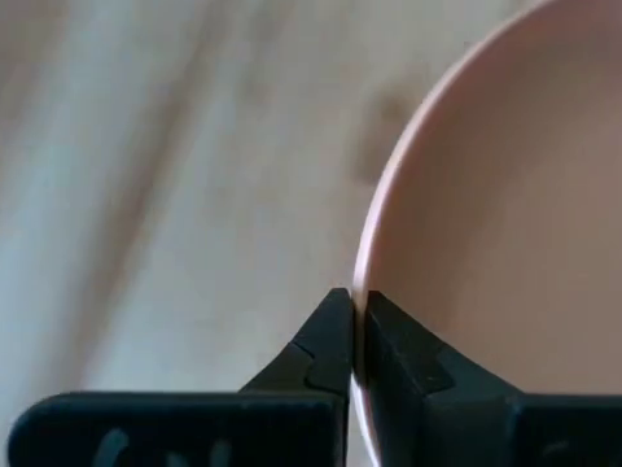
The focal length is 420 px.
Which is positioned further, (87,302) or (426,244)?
(87,302)

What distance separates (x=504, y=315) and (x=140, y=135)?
12.7 cm

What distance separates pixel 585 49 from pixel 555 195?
4.2 cm

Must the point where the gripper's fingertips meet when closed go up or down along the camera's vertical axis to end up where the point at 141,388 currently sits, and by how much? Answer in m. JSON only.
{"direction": "down", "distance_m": 0.032}

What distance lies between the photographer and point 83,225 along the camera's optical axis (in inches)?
5.35

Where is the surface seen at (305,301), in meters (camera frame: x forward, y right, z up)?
(0.146, -0.002, -0.024)

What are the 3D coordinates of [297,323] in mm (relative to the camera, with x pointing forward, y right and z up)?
(146, -5, -31)

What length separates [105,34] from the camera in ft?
0.44

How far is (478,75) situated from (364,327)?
72 mm

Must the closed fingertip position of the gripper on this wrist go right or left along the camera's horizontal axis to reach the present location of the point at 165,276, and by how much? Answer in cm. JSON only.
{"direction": "left", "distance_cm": 6.1}

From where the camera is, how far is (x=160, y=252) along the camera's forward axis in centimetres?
13.9

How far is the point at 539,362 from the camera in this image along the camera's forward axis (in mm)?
125

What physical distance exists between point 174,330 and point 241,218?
44mm

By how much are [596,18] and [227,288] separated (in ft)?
0.44

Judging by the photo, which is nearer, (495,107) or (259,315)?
(495,107)

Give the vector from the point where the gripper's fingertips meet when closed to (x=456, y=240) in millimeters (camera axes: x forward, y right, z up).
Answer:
(9, 29, 18)

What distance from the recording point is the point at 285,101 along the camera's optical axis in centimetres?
14.2

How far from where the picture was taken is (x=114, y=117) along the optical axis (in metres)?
0.14

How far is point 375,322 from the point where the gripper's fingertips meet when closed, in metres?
0.02

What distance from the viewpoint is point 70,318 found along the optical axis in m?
0.14

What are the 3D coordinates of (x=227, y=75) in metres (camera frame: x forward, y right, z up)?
(0.139, -0.027, 0.052)

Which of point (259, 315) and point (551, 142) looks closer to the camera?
point (551, 142)

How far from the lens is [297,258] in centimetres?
14.5

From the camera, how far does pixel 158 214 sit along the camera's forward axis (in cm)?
13.9

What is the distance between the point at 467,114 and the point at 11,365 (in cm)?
15.9
